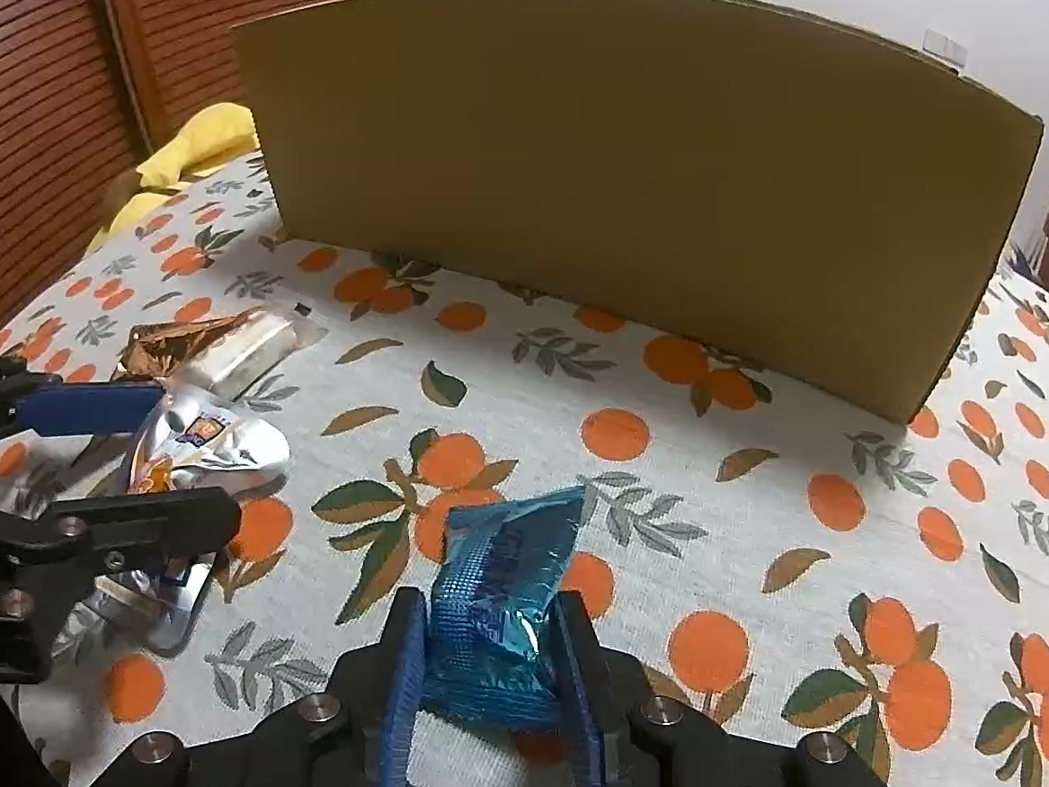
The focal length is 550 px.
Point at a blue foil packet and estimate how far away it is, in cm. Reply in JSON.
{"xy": [506, 553], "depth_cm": 12.3}
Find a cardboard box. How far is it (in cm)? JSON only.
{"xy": [780, 187], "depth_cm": 13.0}
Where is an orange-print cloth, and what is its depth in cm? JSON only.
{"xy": [731, 492], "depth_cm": 15.1}
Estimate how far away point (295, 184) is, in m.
0.235
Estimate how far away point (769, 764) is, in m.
0.068
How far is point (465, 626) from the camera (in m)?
0.111
